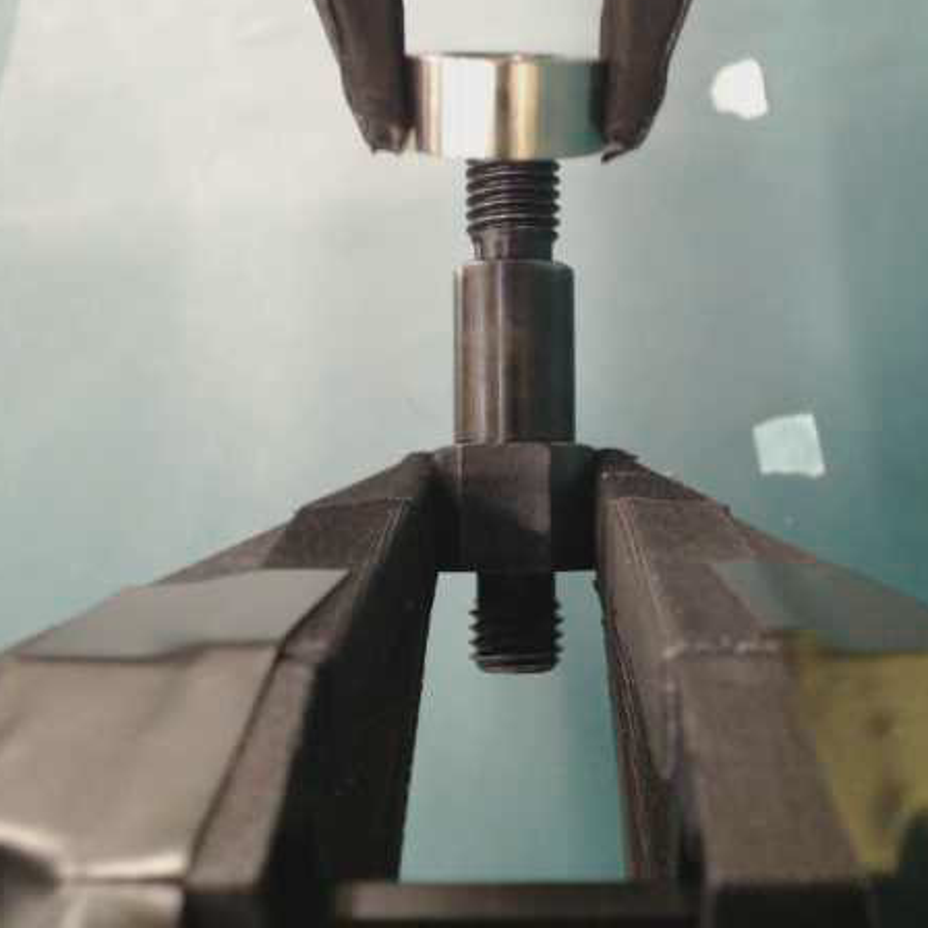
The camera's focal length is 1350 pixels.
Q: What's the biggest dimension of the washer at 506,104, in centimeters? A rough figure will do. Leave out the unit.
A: 2
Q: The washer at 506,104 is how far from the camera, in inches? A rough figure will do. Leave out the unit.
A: 5
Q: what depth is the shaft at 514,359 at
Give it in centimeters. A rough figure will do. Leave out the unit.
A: 13
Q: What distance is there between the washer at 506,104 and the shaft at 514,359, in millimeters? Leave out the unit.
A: 24
